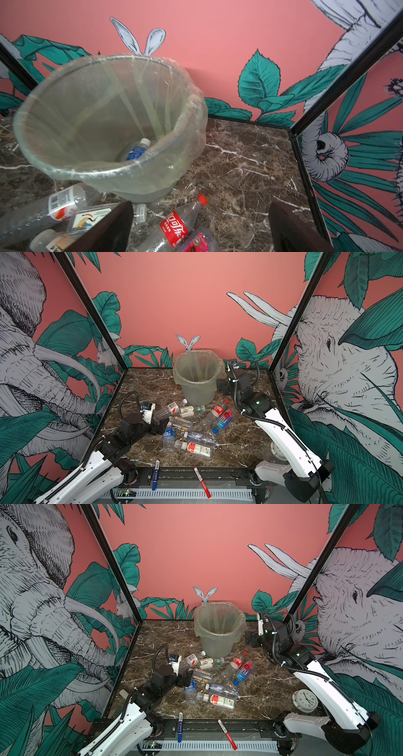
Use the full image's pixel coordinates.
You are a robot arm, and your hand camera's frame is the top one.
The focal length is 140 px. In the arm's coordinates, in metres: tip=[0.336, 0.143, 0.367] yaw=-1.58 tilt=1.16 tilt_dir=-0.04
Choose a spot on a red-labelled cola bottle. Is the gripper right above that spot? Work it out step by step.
Red-labelled cola bottle: pixel (174, 227)
Going straight down, the gripper lands at: (189, 242)
Offset right in the image ~ -0.036 m
Offset up in the image ~ 0.029 m
Image right, in the arm's axes = (cos(yaw), sin(yaw)) = (cos(-1.58), sin(-1.58)) = (-0.009, -1.000)
Image up, in the arm's axes = (-sin(yaw), cos(yaw)) = (1.000, -0.009)
Move = offset right * image right + offset up * image up = -0.036 * (-0.009, -1.000) + 0.029 * (1.000, -0.009) = (0.029, 0.036) m
Target = tip + move = (0.336, 0.143) + (0.029, 0.036) = (0.365, 0.179) m
Length of the move = sqrt(0.029**2 + 0.036**2) = 0.046 m
Lined up (within 0.02 m)? 0.046 >= 0.02, so no
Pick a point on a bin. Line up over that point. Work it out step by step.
Bin: pixel (87, 109)
Going straight down, the gripper lands at: (189, 242)
Offset right in the image ~ -0.244 m
Offset up in the image ~ 0.223 m
Image right, in the arm's axes = (cos(yaw), sin(yaw)) = (cos(-1.58), sin(-1.58)) = (-0.009, -1.000)
Image up, in the arm's axes = (-sin(yaw), cos(yaw)) = (1.000, -0.009)
Move = offset right * image right + offset up * image up = -0.244 * (-0.009, -1.000) + 0.223 * (1.000, -0.009) = (0.225, 0.242) m
Target = tip + move = (0.336, 0.143) + (0.225, 0.242) = (0.561, 0.385) m
Length of the move = sqrt(0.225**2 + 0.242**2) = 0.330 m
Lined up to begin with (within 0.02 m)? 0.330 >= 0.02, so no
